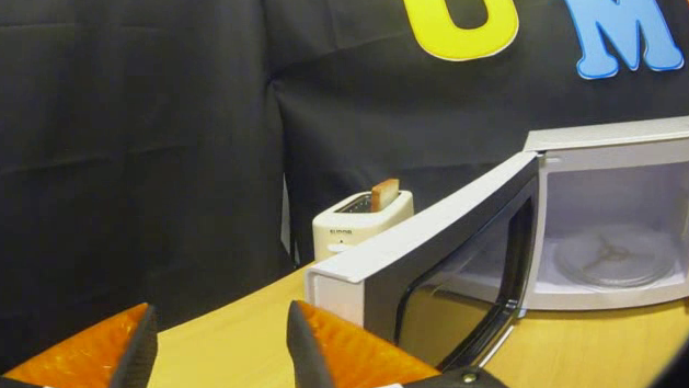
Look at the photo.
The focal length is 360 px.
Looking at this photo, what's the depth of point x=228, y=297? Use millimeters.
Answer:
996 mm
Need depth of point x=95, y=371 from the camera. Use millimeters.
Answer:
72 mm
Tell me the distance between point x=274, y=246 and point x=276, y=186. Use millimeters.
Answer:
218 mm
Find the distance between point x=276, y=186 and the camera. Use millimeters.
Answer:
1110 mm
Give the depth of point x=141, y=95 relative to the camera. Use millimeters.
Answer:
737 mm
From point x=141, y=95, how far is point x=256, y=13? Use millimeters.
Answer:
540 mm
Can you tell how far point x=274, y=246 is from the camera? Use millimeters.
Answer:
1124 mm
